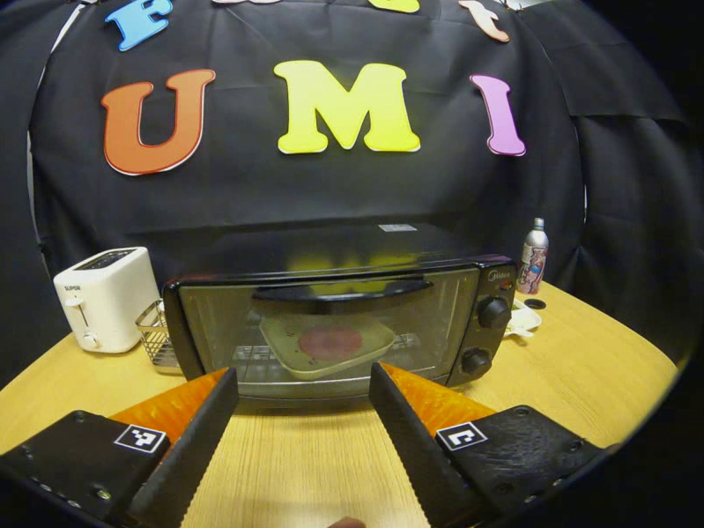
**Question:** Figure out whether the white toaster at 107,299 or the black electric oven at 344,326 is nearer the camera. Answer in a sentence.
**Answer:** For the black electric oven at 344,326 versus the white toaster at 107,299, closer to the camera is the black electric oven.

**Question:** Figure out whether the small bottle at 533,256 or the surface at 489,385 is nearer the camera. Answer in a sentence.
**Answer:** For the surface at 489,385 versus the small bottle at 533,256, closer to the camera is the surface at 489,385.

**Question:** Figure out whether the surface at 129,272 or the surface at 381,216 is nearer the camera. Answer in a sentence.
**Answer:** For the surface at 381,216 versus the surface at 129,272, closer to the camera is the surface at 129,272.

**Question:** Figure out whether the surface at 81,339 or the surface at 445,146 is nearer the camera. Answer in a sentence.
**Answer:** For the surface at 445,146 versus the surface at 81,339, closer to the camera is the surface at 81,339.

**Question:** Camera distance of the surface at 107,231? Answer in a sentence.
**Answer:** Seen from the camera, the surface at 107,231 lies at a depth of 0.495 m.

**Question:** Quick one: depth of the surface at 299,181? Answer in a sentence.
**Answer:** By my estimate, the surface at 299,181 is 0.570 m from the camera.

**Question:** If I drew a straight line from the black electric oven at 344,326 to the white toaster at 107,299, how long would it be? Answer in a sentence.
**Answer:** From the black electric oven at 344,326 to the white toaster at 107,299 it is 0.352 m.

